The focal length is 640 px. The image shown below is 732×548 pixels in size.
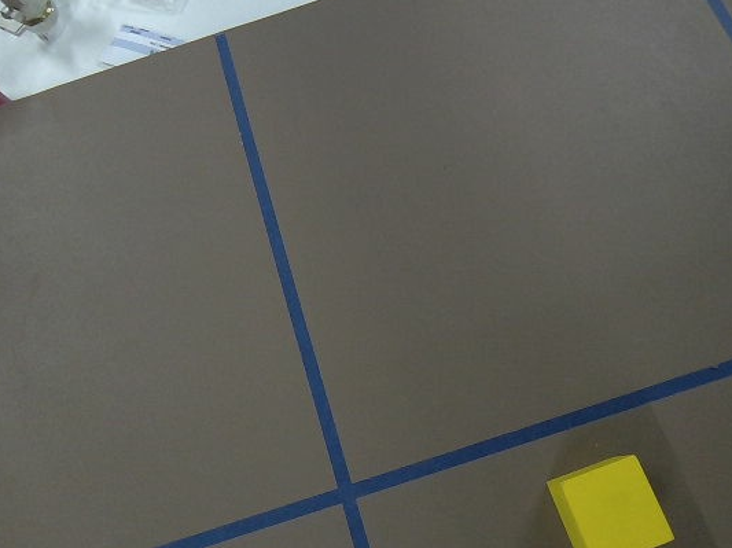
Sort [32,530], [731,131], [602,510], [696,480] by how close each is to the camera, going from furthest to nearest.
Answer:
[731,131], [32,530], [696,480], [602,510]

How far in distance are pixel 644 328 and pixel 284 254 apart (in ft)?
0.887

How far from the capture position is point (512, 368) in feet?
1.490

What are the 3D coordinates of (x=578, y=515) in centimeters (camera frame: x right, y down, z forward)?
(12.6, 14.3, 37.9)

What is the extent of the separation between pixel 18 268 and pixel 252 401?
8.95 inches

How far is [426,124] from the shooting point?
51.6cm

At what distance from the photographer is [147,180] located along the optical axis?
0.528 metres

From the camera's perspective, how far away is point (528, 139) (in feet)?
1.650

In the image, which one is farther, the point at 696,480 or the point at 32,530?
the point at 32,530

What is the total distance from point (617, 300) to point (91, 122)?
454 mm

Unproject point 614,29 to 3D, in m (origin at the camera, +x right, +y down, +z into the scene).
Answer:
(0.205, -0.202, 0.522)

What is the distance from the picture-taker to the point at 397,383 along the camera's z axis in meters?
0.460

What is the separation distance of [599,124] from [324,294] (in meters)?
0.254

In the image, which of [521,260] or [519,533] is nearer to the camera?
[519,533]

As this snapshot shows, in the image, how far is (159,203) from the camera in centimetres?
52.1

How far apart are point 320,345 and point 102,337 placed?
0.171 m

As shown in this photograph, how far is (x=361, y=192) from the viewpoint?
505 millimetres

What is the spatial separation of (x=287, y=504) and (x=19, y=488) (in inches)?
7.86

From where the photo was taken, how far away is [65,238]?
521mm

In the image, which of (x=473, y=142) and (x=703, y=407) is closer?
(x=703, y=407)

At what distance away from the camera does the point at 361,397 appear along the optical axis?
0.460 m

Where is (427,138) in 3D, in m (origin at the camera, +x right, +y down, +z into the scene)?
(0.050, -0.110, 0.513)

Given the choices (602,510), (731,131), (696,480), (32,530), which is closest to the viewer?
(602,510)
